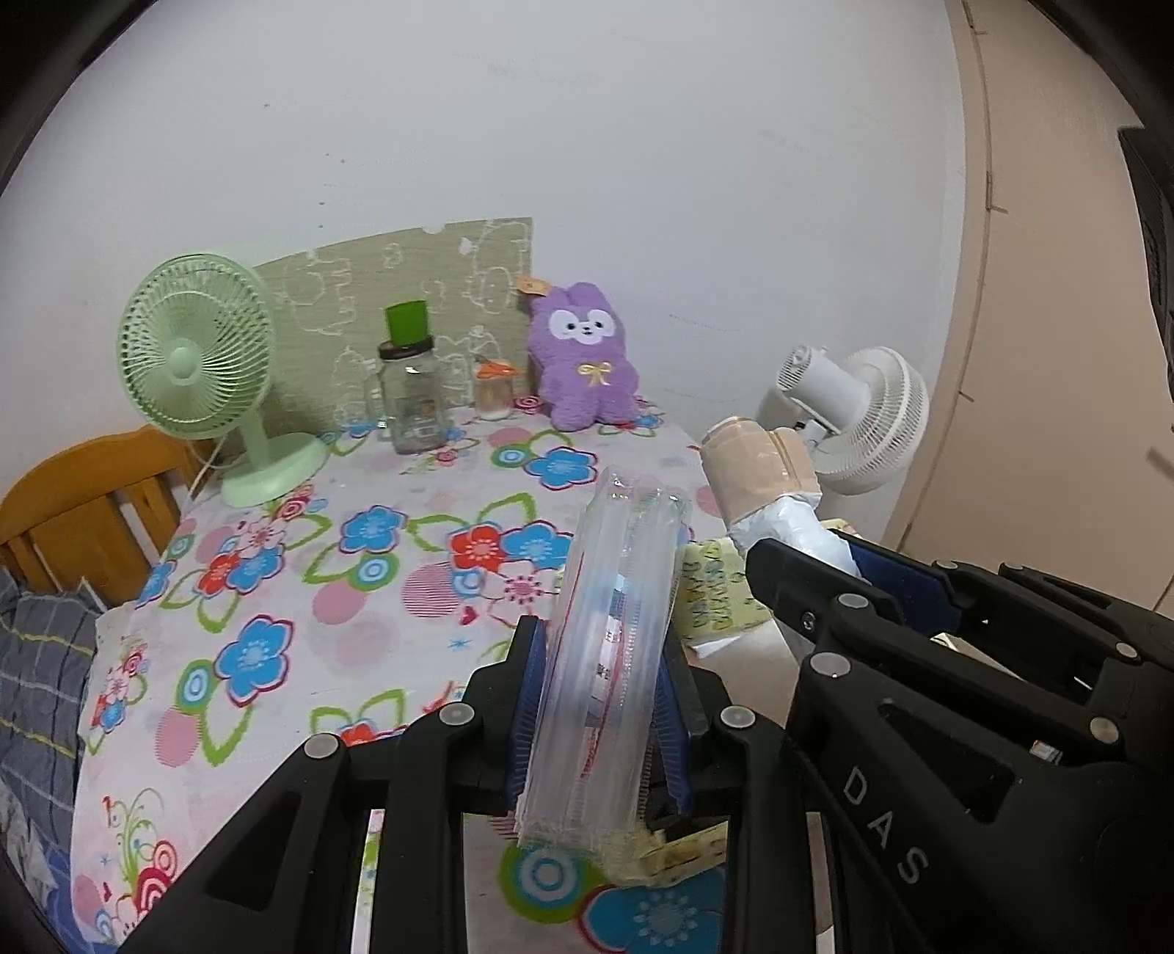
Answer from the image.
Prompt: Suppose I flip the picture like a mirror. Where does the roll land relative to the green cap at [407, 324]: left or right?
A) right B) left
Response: B

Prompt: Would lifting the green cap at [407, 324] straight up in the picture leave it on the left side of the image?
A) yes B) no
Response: A

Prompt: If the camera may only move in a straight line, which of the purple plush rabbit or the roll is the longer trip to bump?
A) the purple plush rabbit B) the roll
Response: A

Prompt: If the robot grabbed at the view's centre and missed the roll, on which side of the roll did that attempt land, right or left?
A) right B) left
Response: B

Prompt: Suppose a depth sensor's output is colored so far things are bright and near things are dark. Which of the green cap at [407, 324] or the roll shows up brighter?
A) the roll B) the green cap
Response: B

